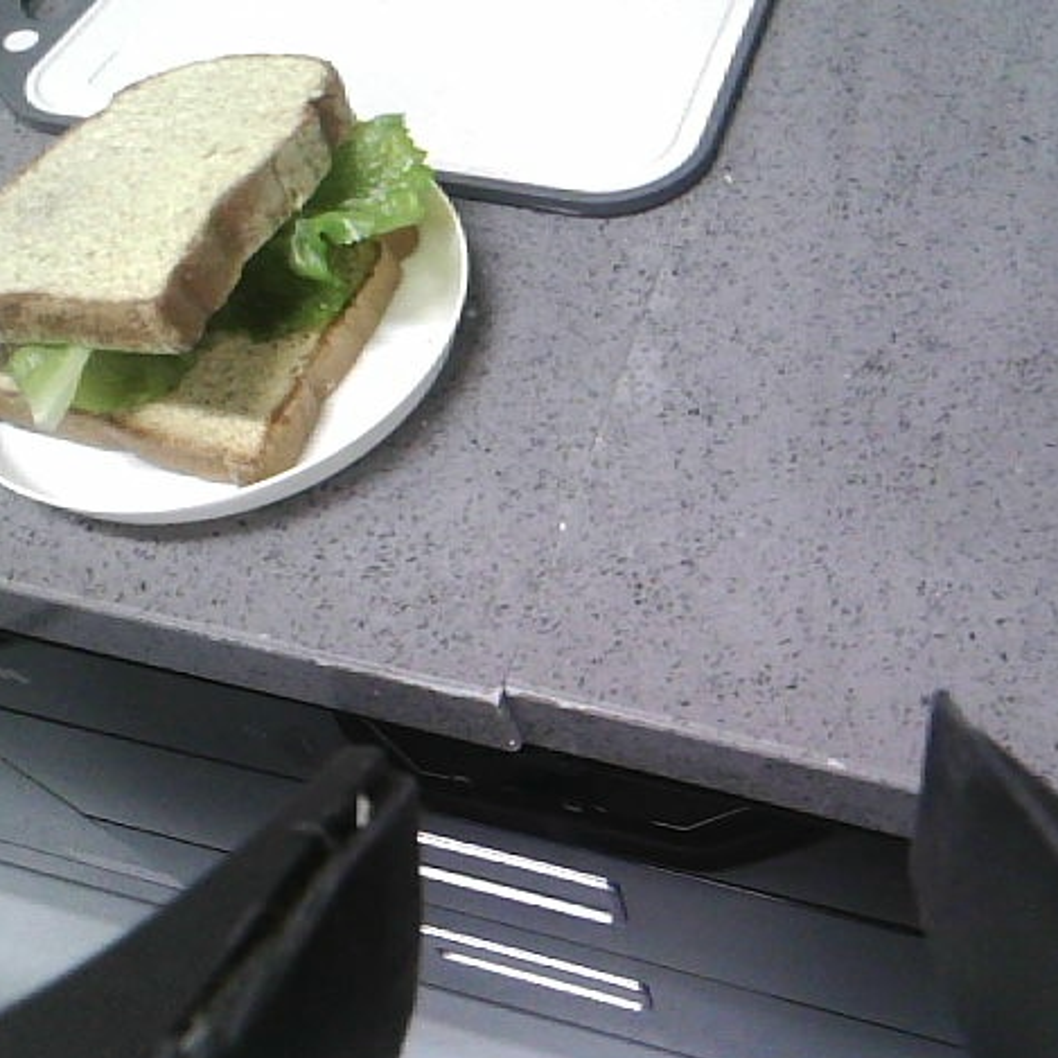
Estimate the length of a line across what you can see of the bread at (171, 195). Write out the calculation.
Actual size ≈ 13.8 cm
Edge pixels: (20, 341), (312, 59)
Size in pixels = √((312 − 20)² + (341 − 59)²) = 406 px
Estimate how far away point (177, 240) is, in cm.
32.4
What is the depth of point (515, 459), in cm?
36.5
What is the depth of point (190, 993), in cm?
7.1
